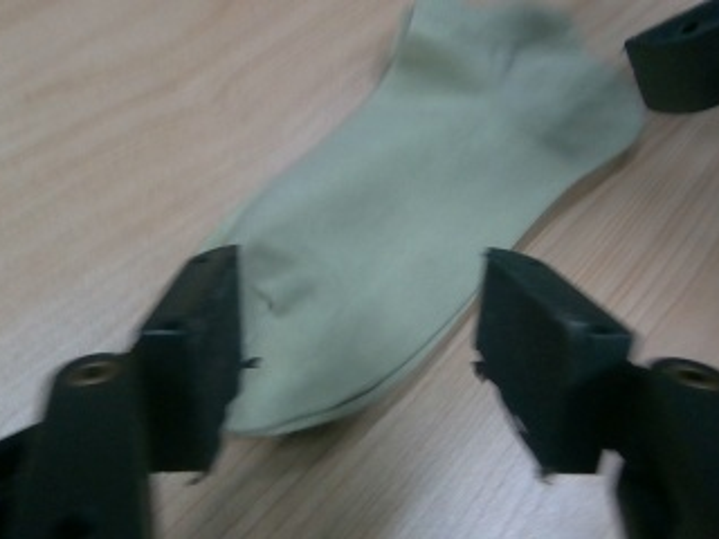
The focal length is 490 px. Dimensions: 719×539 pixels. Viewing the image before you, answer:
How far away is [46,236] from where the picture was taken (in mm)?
150

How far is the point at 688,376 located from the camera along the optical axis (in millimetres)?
73

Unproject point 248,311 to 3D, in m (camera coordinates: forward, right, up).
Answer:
(0.144, -0.034, -0.012)

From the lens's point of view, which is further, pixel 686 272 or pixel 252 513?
pixel 686 272

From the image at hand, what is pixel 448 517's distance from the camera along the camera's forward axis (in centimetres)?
13.3

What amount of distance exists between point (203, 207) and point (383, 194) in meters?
0.063

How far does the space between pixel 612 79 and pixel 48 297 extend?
221 millimetres

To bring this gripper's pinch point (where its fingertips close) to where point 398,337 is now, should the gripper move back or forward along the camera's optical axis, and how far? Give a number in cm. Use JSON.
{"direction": "forward", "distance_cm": 3.9}

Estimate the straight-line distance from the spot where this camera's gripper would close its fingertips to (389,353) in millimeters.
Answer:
42

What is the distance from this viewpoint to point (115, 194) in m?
0.160

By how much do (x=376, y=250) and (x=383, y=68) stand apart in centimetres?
8.5

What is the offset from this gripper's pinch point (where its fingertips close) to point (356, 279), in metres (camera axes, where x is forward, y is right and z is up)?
(0.045, -0.001, 0.004)

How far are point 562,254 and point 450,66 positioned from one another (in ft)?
0.262

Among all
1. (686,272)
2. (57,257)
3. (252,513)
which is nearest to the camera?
(252,513)

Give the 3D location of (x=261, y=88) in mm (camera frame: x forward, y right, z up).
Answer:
(189, -39, 71)

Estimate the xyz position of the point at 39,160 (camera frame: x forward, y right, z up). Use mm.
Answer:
(162, -113, 39)

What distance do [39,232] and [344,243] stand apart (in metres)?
0.101

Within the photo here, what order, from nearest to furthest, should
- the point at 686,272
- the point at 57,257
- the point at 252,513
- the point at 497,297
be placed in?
1. the point at 497,297
2. the point at 252,513
3. the point at 57,257
4. the point at 686,272

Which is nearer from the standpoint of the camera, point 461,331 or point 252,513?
point 252,513

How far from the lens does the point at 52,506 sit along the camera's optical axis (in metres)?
0.046

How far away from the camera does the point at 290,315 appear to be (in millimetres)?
149

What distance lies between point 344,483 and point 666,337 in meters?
0.113

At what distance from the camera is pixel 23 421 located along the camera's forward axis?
0.127 m

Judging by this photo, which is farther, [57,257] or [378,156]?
[378,156]

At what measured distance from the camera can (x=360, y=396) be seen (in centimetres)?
14.4

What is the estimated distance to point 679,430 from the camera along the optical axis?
6.3 cm

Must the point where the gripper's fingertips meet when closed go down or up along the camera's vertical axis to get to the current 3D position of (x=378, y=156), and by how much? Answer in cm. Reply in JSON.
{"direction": "up", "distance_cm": 4.9}
